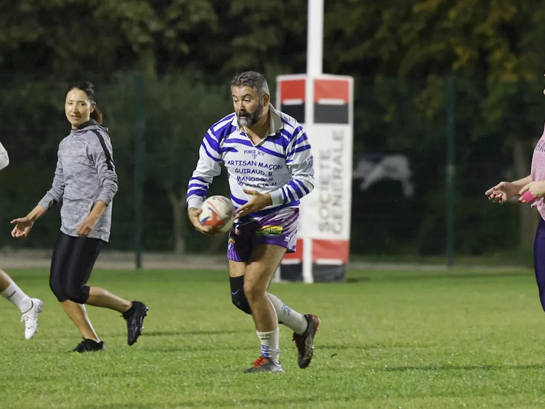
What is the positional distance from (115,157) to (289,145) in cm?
2486

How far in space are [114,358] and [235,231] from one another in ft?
7.01

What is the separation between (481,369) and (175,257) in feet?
81.6

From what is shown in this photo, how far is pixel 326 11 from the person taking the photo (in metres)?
53.5

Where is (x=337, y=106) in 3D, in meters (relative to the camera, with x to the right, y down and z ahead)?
(0.85, -1.27, 32.59)

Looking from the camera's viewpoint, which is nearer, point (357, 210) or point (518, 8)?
point (357, 210)

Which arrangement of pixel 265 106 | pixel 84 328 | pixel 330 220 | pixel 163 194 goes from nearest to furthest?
pixel 265 106, pixel 84 328, pixel 330 220, pixel 163 194

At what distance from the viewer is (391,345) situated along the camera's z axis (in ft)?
61.8

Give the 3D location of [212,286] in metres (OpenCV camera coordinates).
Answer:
(-0.77, 1.05, 32.25)

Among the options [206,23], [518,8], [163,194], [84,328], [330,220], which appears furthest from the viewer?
[206,23]

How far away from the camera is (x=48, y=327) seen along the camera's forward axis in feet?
70.3

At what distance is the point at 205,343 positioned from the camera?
18.9m

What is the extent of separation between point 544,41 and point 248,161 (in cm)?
3185

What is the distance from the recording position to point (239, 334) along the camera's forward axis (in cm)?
2036

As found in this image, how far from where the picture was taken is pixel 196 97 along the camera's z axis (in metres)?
42.4

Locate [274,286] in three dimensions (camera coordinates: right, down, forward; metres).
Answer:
(0.02, 1.04, 31.88)

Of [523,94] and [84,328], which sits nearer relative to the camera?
[84,328]

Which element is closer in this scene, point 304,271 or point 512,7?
point 304,271

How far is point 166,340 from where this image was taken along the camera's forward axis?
1928cm

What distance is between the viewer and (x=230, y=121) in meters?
14.9

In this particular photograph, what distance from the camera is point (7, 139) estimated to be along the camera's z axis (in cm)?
3853

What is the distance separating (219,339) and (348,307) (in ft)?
21.1

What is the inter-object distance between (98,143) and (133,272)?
67.0 ft
